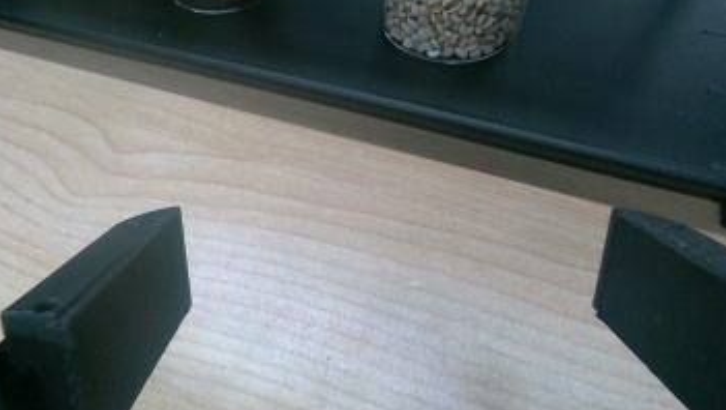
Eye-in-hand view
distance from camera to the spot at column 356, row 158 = 7 inches
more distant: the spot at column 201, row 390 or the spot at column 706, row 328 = The spot at column 201, row 390
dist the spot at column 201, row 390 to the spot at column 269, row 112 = 5 inches
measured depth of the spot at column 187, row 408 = 5 inches
